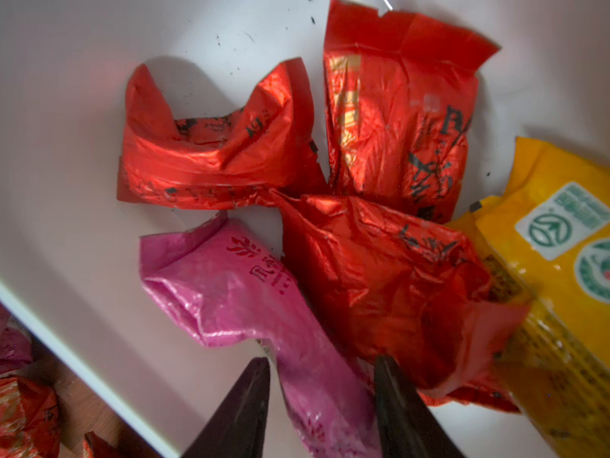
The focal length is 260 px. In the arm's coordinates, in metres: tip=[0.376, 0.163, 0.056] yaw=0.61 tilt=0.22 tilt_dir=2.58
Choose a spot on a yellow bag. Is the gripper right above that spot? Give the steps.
Yellow bag: pixel (597, 243)
Going straight down, the gripper lands at: (325, 374)
Offset right in the picture ≈ 0.076 m
Offset up in the picture ≈ 0.051 m
Picture right, in the arm's axes = (cos(yaw), sin(yaw)) = (cos(0.61), sin(0.61)) = (0.820, 0.573)
Picture up, in the arm's axes = (-sin(yaw), cos(yaw)) = (-0.573, 0.820)
Move = offset right * picture right + offset up * picture up = 0.076 * (0.820, 0.573) + 0.051 * (-0.573, 0.820) = (0.033, 0.085) m
Target = tip + move = (0.376, 0.163) + (0.033, 0.085) = (0.409, 0.248) m
Length of the move = sqrt(0.033^2 + 0.085^2) = 0.091 m
Lined up (within 0.02 m)? 0.091 >= 0.02, so no
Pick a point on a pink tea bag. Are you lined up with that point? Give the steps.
Pink tea bag: pixel (214, 277)
Going straight down, the gripper lands at: (325, 374)
Offset right in the picture ≈ -0.038 m
Offset up in the picture ≈ 0.034 m
Picture right, in the arm's axes = (cos(yaw), sin(yaw)) = (cos(0.61), sin(0.61)) = (0.820, 0.573)
Picture up, in the arm's axes = (-sin(yaw), cos(yaw)) = (-0.573, 0.820)
Move = offset right * picture right + offset up * picture up = -0.038 * (0.820, 0.573) + 0.034 * (-0.573, 0.820) = (-0.051, 0.006) m
Target = tip + move = (0.376, 0.163) + (-0.051, 0.006) = (0.325, 0.169) m
Length of the move = sqrt((-0.051)^2 + 0.006^2) = 0.051 m
Lined up (within 0.02 m)? 0.051 >= 0.02, so no
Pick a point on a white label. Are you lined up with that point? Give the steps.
White label: pixel (571, 215)
Going straight down, the gripper lands at: (325, 374)
Offset right in the picture ≈ 0.072 m
Offset up in the picture ≈ 0.058 m
Picture right, in the arm's axes = (cos(yaw), sin(yaw)) = (cos(0.61), sin(0.61)) = (0.820, 0.573)
Picture up, in the arm's axes = (-sin(yaw), cos(yaw)) = (-0.573, 0.820)
Move = offset right * picture right + offset up * picture up = 0.072 * (0.820, 0.573) + 0.058 * (-0.573, 0.820) = (0.026, 0.089) m
Target = tip + move = (0.376, 0.163) + (0.026, 0.089) = (0.402, 0.252) m
Length of the move = sqrt(0.026^2 + 0.089^2) = 0.093 m
Lined up (within 0.02 m)? 0.093 >= 0.02, so no
